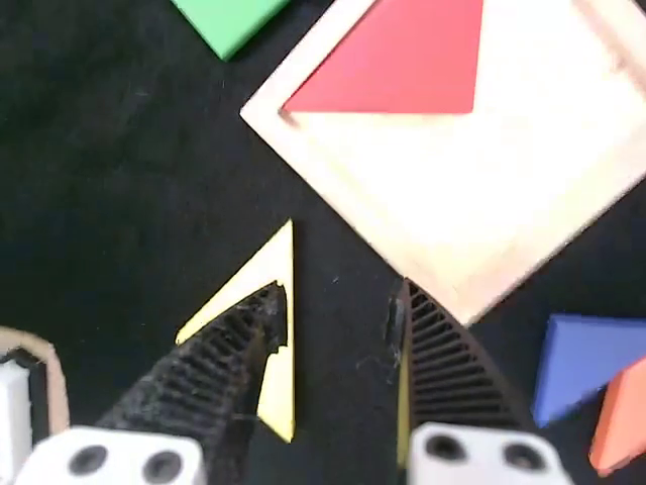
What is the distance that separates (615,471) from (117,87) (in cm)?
27.5

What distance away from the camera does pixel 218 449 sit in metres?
0.08

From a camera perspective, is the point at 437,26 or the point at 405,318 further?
the point at 437,26

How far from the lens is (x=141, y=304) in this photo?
7.84 inches

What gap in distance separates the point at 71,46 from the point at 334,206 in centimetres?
11.7

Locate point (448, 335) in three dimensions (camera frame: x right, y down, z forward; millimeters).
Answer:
(31, 24, 108)

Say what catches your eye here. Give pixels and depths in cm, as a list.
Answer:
- red triangle [404,56]: 16.4 cm

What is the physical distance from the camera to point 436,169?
0.591ft

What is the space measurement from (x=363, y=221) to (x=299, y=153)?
0.04m

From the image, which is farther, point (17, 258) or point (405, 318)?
point (17, 258)

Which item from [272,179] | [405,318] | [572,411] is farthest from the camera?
[572,411]

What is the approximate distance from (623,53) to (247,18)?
13.4 centimetres

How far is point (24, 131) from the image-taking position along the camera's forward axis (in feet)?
0.60

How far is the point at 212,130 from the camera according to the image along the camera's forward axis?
7.08 inches

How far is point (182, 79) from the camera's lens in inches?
6.92

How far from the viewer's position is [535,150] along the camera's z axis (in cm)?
17.6

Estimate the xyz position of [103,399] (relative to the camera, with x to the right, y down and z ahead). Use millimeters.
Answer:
(-98, 75, 212)

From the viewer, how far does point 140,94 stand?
0.583 feet
